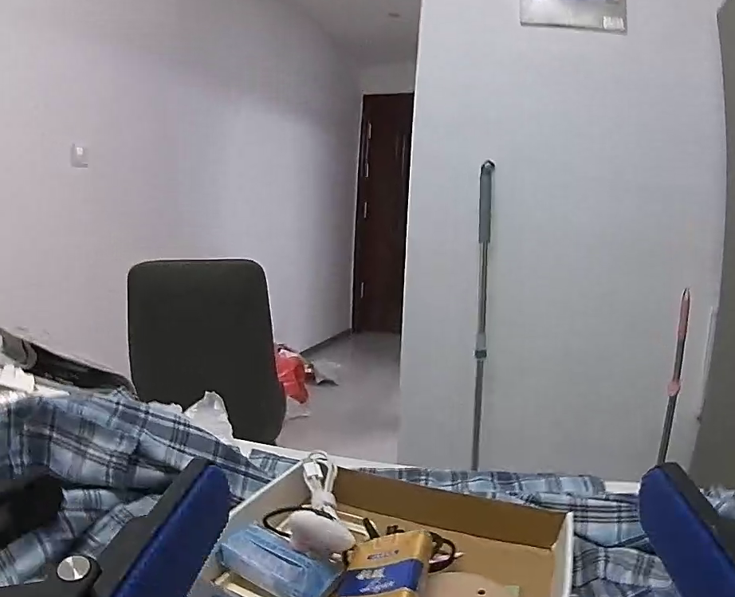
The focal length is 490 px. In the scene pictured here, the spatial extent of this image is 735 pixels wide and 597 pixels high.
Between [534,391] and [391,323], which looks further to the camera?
[391,323]

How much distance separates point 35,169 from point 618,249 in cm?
196.8

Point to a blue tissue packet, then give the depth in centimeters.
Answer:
(273, 568), 29.2 centimeters

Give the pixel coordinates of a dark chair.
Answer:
(202, 333)

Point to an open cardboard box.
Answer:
(556,596)

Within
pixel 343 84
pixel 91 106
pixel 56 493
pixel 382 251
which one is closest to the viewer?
pixel 56 493

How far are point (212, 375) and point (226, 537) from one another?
34.68 inches

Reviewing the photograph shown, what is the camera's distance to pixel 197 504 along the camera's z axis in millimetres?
96

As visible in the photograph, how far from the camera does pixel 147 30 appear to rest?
71.93 inches

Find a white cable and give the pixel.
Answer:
(321, 485)

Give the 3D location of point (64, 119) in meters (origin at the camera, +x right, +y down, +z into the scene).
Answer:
(-1.180, -0.689, 1.532)

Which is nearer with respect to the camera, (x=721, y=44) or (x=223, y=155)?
(x=721, y=44)

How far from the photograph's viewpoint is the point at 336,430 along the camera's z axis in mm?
2438

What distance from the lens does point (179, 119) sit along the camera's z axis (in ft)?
7.13

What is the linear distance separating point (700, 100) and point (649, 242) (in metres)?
0.48

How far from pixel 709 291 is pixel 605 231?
14.41 inches

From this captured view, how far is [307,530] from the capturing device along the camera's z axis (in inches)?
11.76

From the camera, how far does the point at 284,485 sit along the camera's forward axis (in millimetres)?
398

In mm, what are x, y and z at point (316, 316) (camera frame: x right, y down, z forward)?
(-395, 134, 3811)

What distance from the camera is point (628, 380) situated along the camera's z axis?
1274mm

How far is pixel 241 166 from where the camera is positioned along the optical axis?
8.946 feet

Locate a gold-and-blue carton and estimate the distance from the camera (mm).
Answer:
(377,592), 261 mm
